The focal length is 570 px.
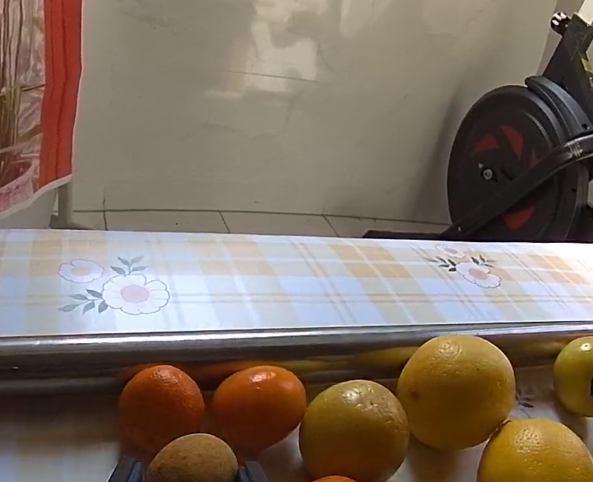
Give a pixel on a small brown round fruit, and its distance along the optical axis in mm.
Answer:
[190, 480], 131 mm

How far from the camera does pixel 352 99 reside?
1.470 metres

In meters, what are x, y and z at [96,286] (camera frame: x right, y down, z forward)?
(-0.115, 0.025, 0.313)

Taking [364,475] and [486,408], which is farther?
[486,408]

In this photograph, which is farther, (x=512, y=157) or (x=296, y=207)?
(x=296, y=207)

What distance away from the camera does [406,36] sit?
142.7 cm

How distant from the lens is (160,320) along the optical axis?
301 mm

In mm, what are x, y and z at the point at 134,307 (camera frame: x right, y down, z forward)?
(-90, 36, 307)

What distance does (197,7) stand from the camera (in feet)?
3.951

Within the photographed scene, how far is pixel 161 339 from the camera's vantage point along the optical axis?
0.242m

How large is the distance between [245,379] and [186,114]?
117.2cm

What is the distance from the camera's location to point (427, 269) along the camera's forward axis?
0.428 m

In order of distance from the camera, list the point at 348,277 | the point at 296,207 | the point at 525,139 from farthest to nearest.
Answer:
1. the point at 296,207
2. the point at 525,139
3. the point at 348,277

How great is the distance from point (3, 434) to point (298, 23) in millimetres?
1276

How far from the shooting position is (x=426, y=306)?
38.0 cm

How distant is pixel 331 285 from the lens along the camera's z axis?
1.226 feet

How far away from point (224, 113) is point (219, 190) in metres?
0.212

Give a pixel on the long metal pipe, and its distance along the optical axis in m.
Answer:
[45, 357], 0.220 m

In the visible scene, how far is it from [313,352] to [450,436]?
77 mm
